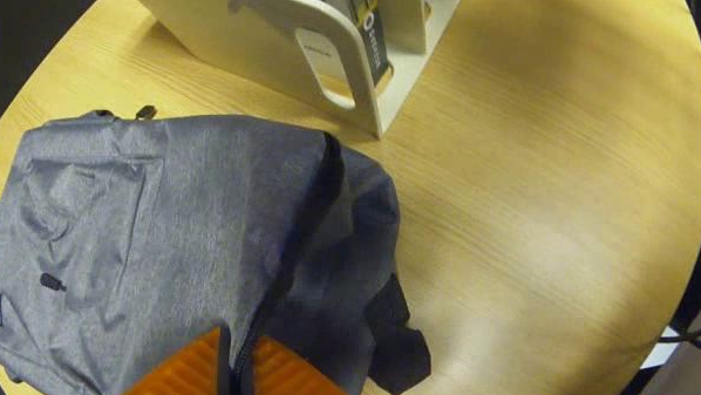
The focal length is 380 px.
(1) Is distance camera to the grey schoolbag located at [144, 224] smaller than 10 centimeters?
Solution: No
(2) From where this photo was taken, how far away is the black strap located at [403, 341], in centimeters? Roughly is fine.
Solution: Approximately 21 centimeters.
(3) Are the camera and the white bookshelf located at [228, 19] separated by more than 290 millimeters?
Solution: No
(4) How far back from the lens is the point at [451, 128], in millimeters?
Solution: I'd estimate 283 millimeters.
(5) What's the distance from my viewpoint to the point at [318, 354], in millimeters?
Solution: That's 200 millimeters.
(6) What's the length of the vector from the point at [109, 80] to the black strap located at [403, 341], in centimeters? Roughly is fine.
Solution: Roughly 41 centimeters in a straight line.
